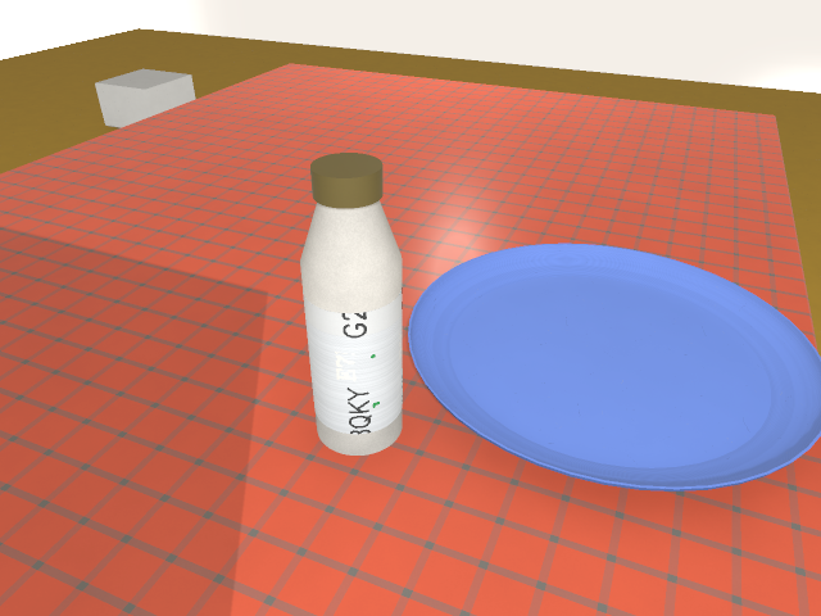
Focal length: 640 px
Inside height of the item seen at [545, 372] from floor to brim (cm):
1.4 cm
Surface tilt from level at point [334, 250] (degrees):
71 degrees
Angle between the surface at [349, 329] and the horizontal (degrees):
90 degrees
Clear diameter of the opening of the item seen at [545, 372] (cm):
23.6 cm
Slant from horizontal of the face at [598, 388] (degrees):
0 degrees
